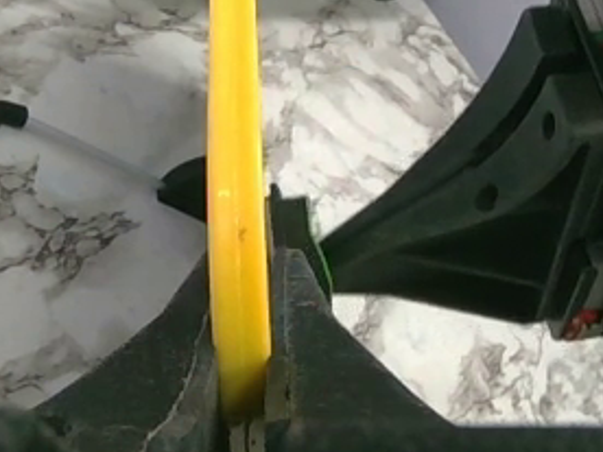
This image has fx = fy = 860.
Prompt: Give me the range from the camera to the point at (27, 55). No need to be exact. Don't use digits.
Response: forty-two centimetres

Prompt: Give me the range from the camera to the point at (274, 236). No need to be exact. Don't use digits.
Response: twenty-seven centimetres

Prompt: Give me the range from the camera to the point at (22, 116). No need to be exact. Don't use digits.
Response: forty centimetres

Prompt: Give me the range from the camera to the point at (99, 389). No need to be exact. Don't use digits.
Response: nine centimetres

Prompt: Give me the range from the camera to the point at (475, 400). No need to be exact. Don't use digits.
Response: fifty-five centimetres

